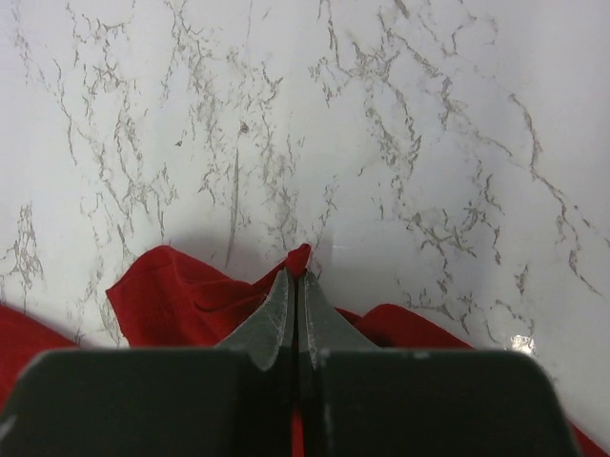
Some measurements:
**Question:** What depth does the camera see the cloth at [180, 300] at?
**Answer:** About 176 millimeters.

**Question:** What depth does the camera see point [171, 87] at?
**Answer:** About 188 millimeters.

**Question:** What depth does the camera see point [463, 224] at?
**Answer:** About 132 millimeters.

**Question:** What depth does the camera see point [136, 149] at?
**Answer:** About 195 millimeters.

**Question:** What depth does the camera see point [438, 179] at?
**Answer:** About 136 millimeters.

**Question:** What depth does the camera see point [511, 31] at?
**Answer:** About 129 millimeters.

